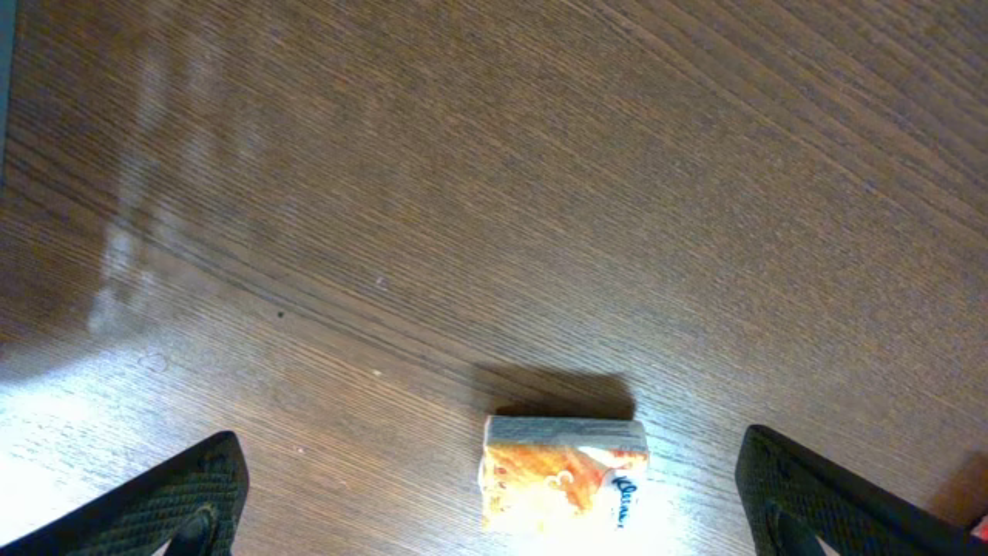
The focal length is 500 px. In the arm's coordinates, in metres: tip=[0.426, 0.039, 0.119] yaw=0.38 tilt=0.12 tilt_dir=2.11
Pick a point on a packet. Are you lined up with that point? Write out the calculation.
Packet: at (564, 465)
Spot straight below the gripper: (499, 258)
Gap right in the picture ≈ 0.030 m
Gap up in the picture ≈ -0.085 m
Picture right, in the arm's axes = (cos(yaw), sin(yaw)) = (cos(0.38), sin(0.38)) = (0.929, 0.371)
Picture up, in the arm's axes = (-sin(yaw), cos(yaw)) = (-0.371, 0.929)
Move = gap right * picture right + gap up * picture up = 0.030 * (0.929, 0.371) + (-0.085) * (-0.371, 0.929) = (0.059, -0.068) m
Target = tip + move = (0.426, 0.039) + (0.059, -0.068) = (0.485, -0.029) m
Length of the move = sqrt(0.059^2 + (-0.068)^2) = 0.090 m
Lined up (within 0.02 m)? 0.090 >= 0.02, so no
